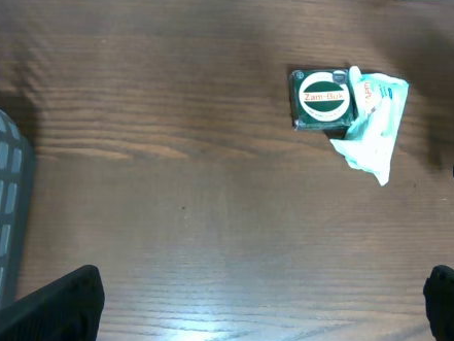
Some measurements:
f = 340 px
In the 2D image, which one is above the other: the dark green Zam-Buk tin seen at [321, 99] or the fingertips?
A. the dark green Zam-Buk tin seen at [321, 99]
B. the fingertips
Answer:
A
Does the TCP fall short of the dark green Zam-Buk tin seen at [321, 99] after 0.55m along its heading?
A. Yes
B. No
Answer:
B
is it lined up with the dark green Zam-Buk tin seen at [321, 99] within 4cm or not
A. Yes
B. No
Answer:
B
